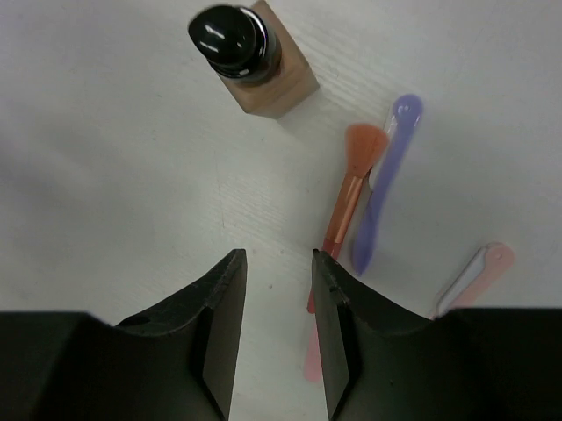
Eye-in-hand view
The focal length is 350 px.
1. To look directly at the purple stick @ <378, 197>, should a person sharing the camera's viewpoint turn left or right?
right
2. From the camera's point of view, which way should the gripper move to reach the purple stick @ <378, 197>, left or right?
right
3. If the pink stick @ <479, 273> were exchanged with the orange brush @ <347, 194>, would the pink stick @ <479, 273> have to travel rightward in the camera's view?
no
4. In top-left-origin pixel coordinates, is the y of the purple stick @ <378, 197> minus the y of the pink stick @ <479, 273> negative or positive?
negative
5. In a mirrored copy of this image, which would be further right, the tan bottle @ <264, 74> or the pink stick @ <479, 273>?
the tan bottle
6. If this image loads line by line from the top down, which of the purple stick @ <378, 197> or the tan bottle @ <264, 74> appears on screen first?
the tan bottle
